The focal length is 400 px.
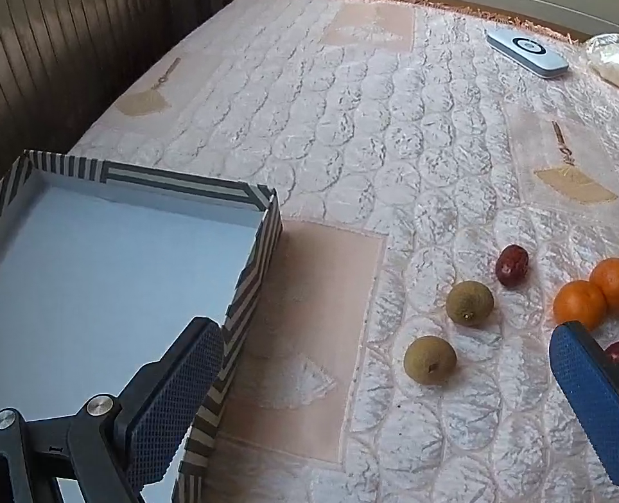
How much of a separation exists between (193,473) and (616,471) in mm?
152

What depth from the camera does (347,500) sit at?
0.500ft

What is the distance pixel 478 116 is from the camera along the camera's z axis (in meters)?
0.303

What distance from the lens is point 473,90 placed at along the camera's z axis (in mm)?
327

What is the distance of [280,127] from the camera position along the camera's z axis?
30.2 centimetres

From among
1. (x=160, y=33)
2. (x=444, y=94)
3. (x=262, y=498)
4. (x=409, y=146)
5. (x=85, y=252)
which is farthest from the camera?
(x=160, y=33)

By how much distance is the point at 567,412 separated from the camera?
0.162 metres

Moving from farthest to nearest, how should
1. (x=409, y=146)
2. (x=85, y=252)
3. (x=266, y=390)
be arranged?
(x=409, y=146) → (x=85, y=252) → (x=266, y=390)

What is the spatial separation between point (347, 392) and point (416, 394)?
0.110 ft

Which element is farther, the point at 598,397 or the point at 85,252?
the point at 85,252

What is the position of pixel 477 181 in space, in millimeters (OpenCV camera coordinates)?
(117, -49, 257)

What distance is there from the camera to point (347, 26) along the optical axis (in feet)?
1.351

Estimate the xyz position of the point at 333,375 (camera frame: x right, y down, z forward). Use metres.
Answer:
(0.010, 0.061, 0.189)

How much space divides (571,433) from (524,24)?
0.536 metres

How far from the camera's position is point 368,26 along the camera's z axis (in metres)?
0.408

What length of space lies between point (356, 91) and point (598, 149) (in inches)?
9.10

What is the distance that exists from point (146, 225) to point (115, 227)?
2.4 cm

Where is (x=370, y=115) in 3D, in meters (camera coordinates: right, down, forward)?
(0.047, -0.110, 0.304)

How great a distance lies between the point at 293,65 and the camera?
0.361 metres

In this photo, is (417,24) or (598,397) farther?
(417,24)

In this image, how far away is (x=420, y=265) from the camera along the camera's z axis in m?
0.222

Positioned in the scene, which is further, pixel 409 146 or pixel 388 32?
pixel 388 32

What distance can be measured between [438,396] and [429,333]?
1.37 inches
